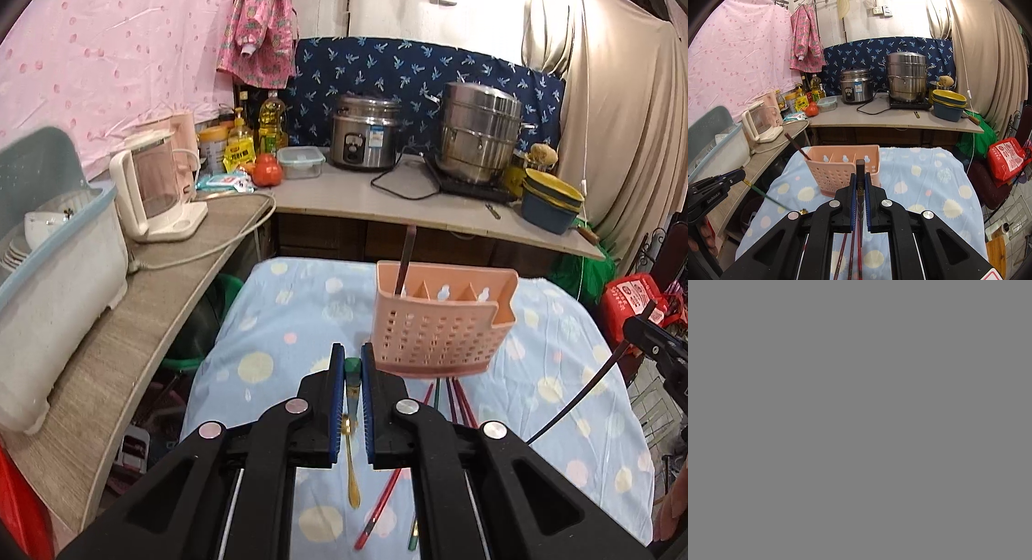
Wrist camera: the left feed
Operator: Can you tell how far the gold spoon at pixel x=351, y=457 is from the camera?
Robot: 28.2 cm
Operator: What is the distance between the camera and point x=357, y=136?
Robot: 83.8 cm
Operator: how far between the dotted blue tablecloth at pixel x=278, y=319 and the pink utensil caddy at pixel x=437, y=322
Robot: 25.1 cm
